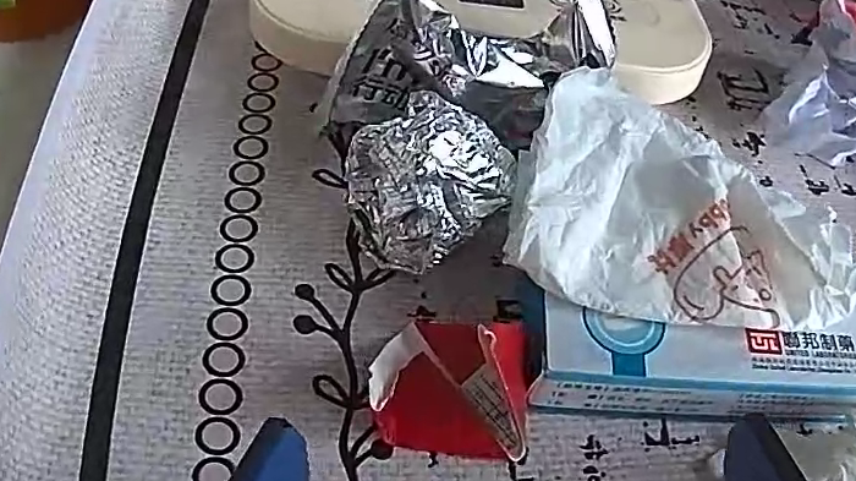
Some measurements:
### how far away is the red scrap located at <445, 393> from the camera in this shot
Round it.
~18 cm

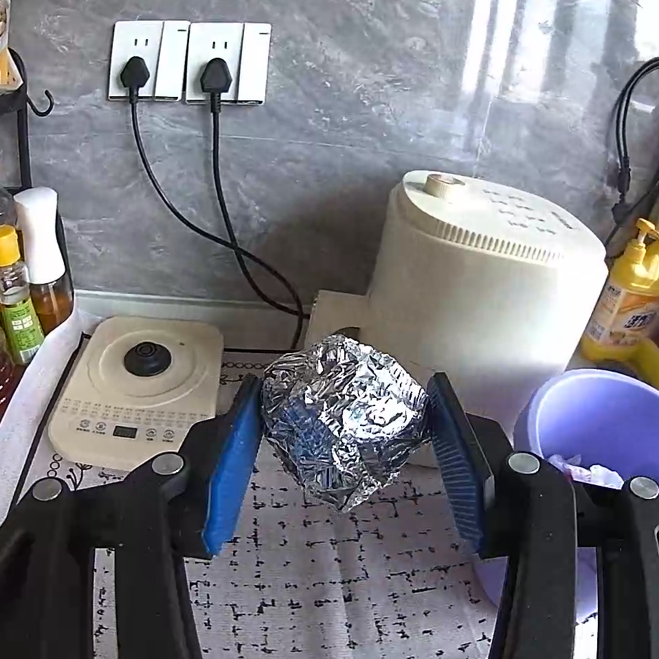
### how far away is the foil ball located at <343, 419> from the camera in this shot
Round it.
~10 cm

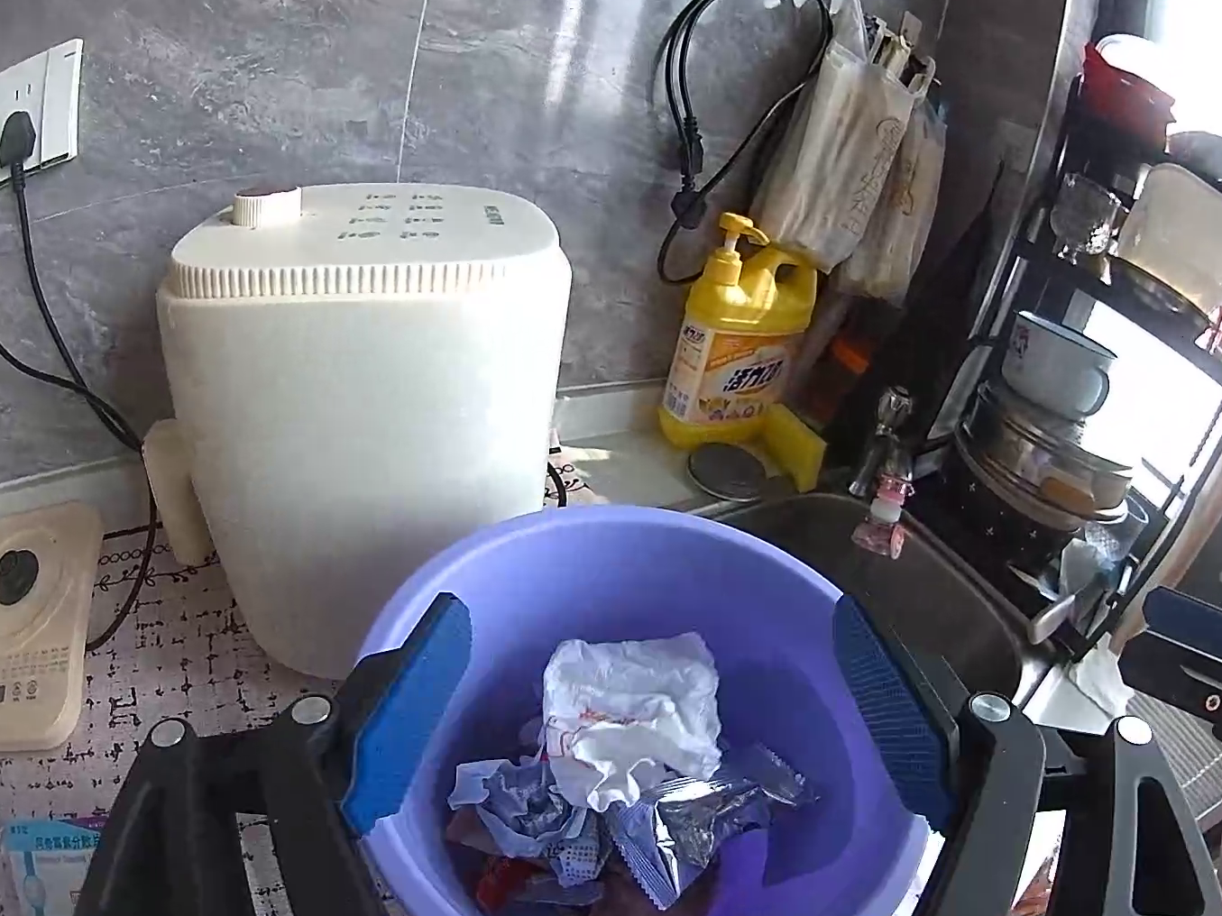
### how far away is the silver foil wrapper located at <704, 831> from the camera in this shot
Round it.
~18 cm

